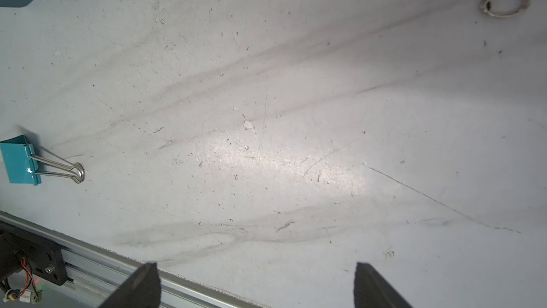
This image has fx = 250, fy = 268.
the teal binder clip distance along gripper axis (centimeters) ... 17.9
the teal binder clip offset left or right of the gripper (centimeters) ... 27.4 to the left
